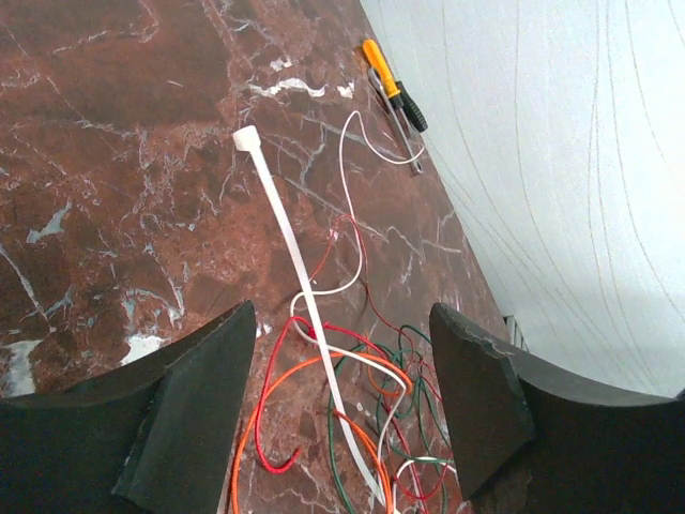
| distance camera to point <243, 100> | 26 centimeters |
| how much farther point <396, 31> is than point <496, 417> | 53 centimeters |
| point <574, 228> z-depth | 62 centimeters |
| range point <243, 100> to point <380, 386> | 21 centimeters |
| deeper of point <380, 386> and point <121, 76> | Point <380, 386> |
| estimated depth of point <325, 122> | 35 centimeters |
